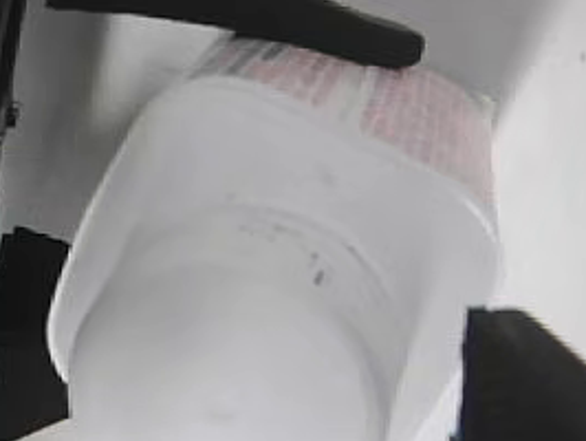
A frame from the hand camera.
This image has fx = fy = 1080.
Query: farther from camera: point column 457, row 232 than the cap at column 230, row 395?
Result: Yep
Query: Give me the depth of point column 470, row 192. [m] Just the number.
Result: 0.144
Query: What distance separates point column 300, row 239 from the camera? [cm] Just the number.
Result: 12.7
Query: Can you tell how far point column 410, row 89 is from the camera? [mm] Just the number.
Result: 175
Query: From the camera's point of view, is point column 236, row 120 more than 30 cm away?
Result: Nope
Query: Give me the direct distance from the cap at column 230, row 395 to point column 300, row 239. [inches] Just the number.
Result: 0.8
